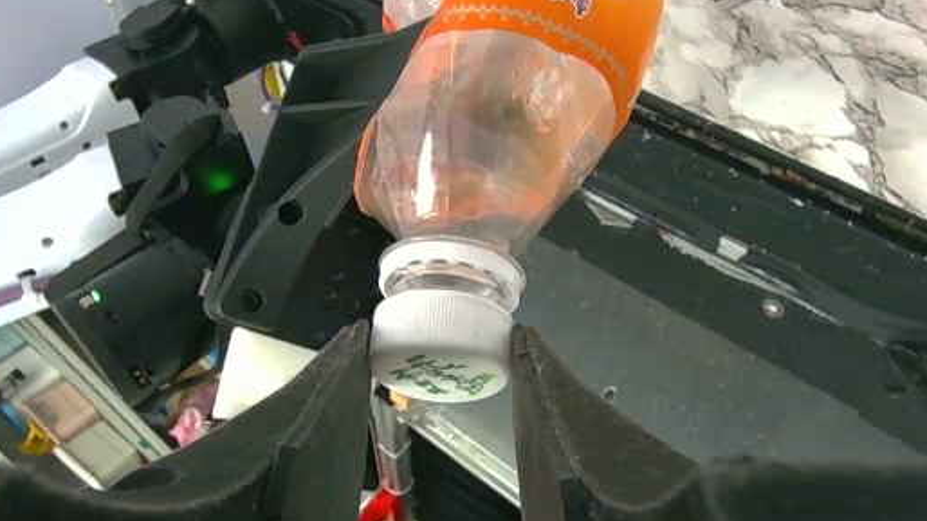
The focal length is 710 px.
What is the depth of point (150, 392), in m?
0.302
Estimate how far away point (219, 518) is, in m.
0.055
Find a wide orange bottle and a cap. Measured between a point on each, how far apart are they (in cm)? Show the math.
Wide orange bottle: at (518, 85), depth ≈ 14.7 cm
Cap: at (439, 343), depth ≈ 13.3 cm
Difference in the image plane ≈ 5.4 cm
Depth difference = 14.7 − 13.3 = 1.4 cm
Distance = √(difference in the image plane² + depth difference²) = √(5.4² + 1.4²) = 5.6 cm
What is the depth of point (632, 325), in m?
0.509
